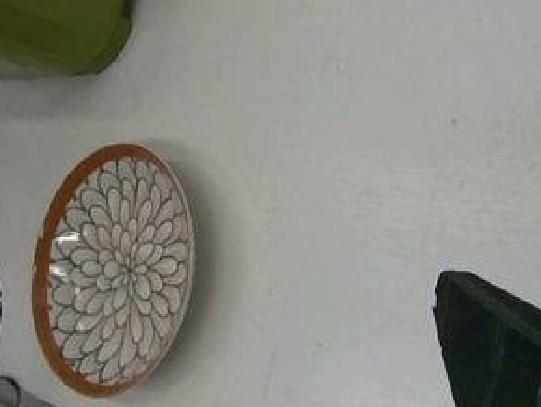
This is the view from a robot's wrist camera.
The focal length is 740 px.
point <454, 363> distance to camera: 0.14 m
range to point <295, 47>: 0.54 m
point <58, 249> depth value: 0.65 m
